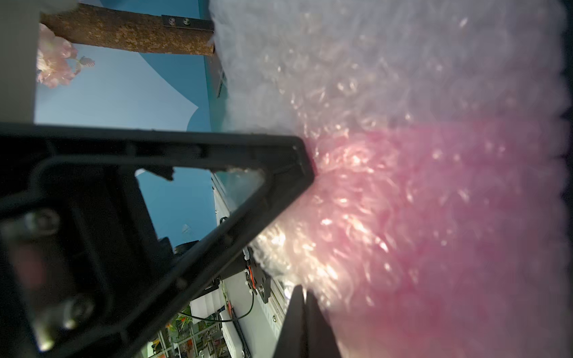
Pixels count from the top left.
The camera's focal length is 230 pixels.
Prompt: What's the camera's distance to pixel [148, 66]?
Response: ~54.1 cm

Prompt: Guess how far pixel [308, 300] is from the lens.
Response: ~8.9 cm

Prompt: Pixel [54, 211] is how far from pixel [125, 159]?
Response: ~1.9 cm

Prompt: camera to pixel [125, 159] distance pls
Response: ~6.7 cm

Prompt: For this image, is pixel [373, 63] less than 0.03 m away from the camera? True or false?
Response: False

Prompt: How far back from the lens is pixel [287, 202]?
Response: ~8.2 cm

